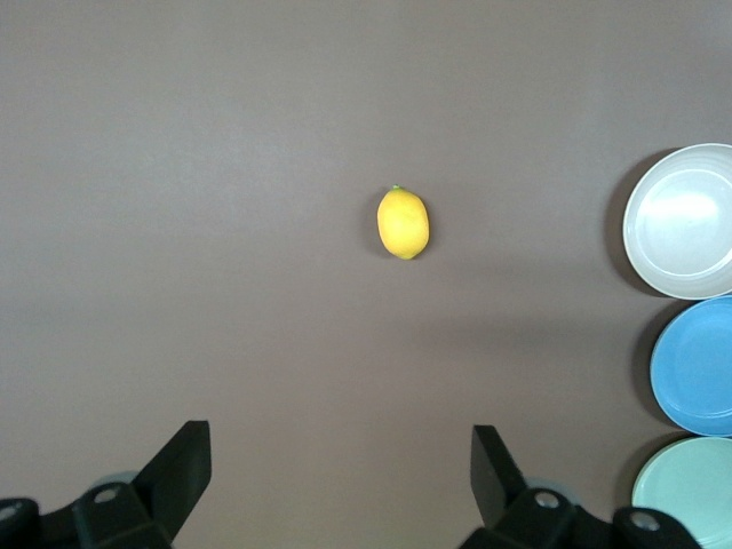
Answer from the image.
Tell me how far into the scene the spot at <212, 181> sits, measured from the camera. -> 585 mm
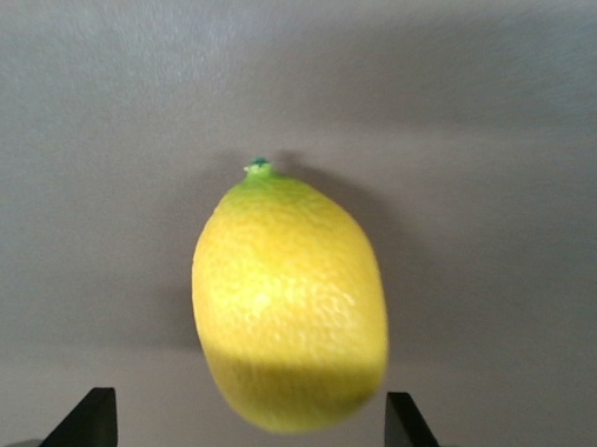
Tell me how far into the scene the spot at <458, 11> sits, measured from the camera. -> 147 mm
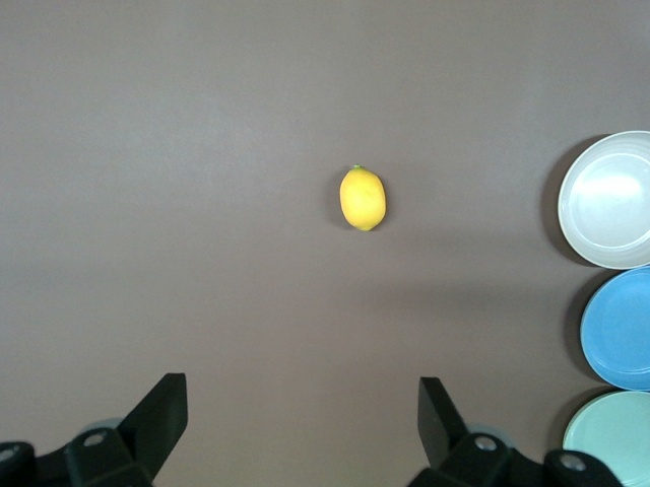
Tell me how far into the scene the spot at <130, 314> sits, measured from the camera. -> 624 mm
